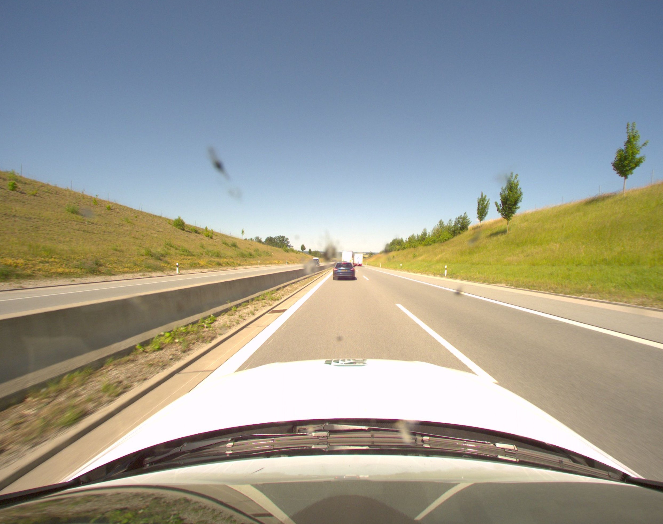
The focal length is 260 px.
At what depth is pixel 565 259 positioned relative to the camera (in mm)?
15438

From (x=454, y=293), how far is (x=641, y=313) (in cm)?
571

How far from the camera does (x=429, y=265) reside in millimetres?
38827

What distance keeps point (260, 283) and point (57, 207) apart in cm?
3348

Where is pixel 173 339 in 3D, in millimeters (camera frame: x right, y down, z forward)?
(-2850, 1377, 4838)

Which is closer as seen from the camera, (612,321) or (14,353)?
(14,353)

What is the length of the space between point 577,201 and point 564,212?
11.0ft

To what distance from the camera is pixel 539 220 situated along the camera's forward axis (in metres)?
30.1

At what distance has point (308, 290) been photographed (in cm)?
1379

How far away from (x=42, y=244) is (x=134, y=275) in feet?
18.7

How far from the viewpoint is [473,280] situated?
64.6ft

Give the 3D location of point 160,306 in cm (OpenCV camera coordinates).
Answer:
(-324, 82, 506)

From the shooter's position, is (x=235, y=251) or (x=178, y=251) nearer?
(x=178, y=251)

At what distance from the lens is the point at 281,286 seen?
44.3ft

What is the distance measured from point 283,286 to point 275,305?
472 centimetres

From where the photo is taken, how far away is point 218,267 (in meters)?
38.3

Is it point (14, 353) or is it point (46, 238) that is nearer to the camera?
point (14, 353)

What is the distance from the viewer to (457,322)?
615 cm

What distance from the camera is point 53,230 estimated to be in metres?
23.5

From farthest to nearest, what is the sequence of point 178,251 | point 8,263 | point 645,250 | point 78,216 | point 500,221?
1. point 500,221
2. point 178,251
3. point 78,216
4. point 8,263
5. point 645,250

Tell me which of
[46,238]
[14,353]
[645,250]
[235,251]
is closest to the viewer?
[14,353]

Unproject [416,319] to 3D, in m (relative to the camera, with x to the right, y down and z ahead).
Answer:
(2.21, 1.47, 6.65)

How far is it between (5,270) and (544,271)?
31314 millimetres
